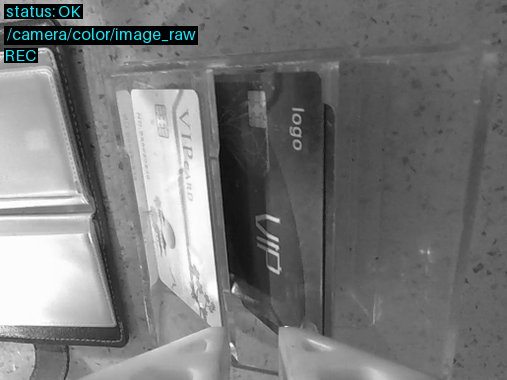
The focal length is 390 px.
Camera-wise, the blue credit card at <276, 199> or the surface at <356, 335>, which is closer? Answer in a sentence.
Comparing the blue credit card at <276, 199> and the surface at <356, 335>, the smaller distance from the camera belongs to the blue credit card at <276, 199>.
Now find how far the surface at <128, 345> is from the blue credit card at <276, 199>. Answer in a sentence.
Measured point to point, the blue credit card at <276, 199> and the surface at <128, 345> are 14.1 centimeters apart.
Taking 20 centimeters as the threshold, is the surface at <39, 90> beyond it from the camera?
No.
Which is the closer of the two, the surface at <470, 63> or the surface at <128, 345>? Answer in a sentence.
Between the surface at <470, 63> and the surface at <128, 345>, the one more in the foreground is the surface at <470, 63>.
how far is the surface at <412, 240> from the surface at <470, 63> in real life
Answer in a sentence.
The vector from the surface at <470, 63> to the surface at <412, 240> has a length of 7.2 centimeters.
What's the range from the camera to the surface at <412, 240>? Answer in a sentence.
The surface at <412, 240> appears at a camera distance of 16.4 centimeters.
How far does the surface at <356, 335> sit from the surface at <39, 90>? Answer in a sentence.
Measured in 3D, the distance from the surface at <39, 90> to the surface at <356, 335> is 17.8 centimeters.
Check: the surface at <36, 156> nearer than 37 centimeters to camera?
Yes.
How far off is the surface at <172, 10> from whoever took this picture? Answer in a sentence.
The depth of the surface at <172, 10> is 14.9 centimeters.
